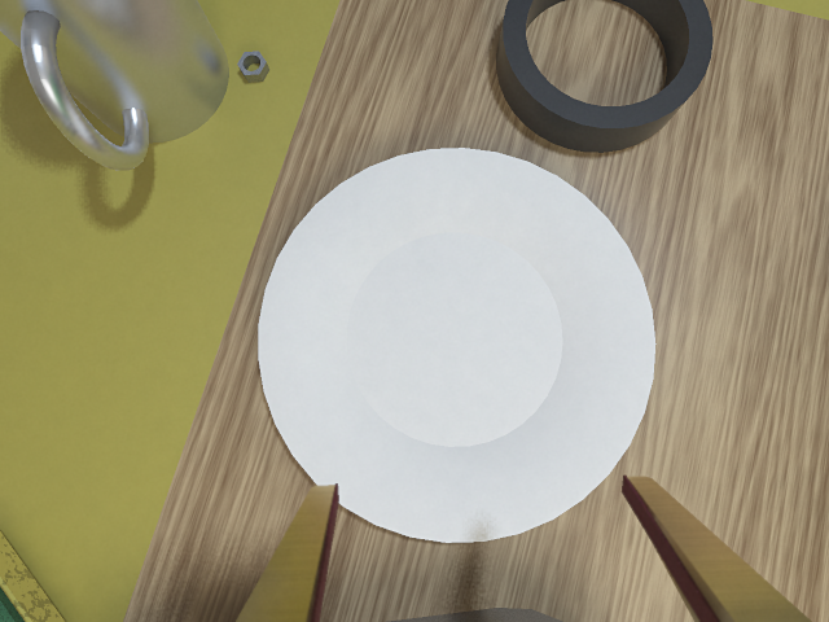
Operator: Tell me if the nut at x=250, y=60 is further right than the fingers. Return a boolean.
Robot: False
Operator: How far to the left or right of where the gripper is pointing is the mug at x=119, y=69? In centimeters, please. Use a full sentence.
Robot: The off-center distance of the mug at x=119, y=69 from the gripper centerline is 13.0 centimeters left.
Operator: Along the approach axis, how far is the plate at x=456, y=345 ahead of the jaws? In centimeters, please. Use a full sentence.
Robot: The plate at x=456, y=345 lies ahead of the gripper tips, along the gripper axis, by 13.1 centimeters.
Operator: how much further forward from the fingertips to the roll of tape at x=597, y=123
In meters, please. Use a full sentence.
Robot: The forward offset of the roll of tape at x=597, y=123 from the gripper's fingertips along the gripper's pointing direction is 0.158 meters.
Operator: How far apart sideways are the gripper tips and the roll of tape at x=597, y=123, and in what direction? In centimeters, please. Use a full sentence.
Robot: The lateral shift required before the jaws line up with the roll of tape at x=597, y=123 is 7.2 centimeters right.
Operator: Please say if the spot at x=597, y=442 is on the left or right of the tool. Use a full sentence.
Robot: Relative to the end effector, the spot at x=597, y=442 falls on the right.
